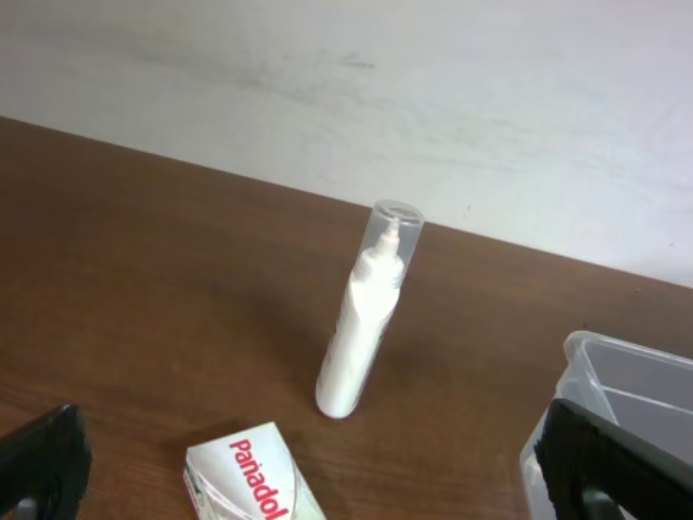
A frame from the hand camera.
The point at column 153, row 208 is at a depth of 0.495 meters.
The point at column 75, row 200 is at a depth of 0.471 meters.
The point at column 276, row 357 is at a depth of 0.347 meters.
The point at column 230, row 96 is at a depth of 0.582 meters.
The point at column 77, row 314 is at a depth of 0.332 meters.
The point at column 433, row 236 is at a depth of 0.606 meters.
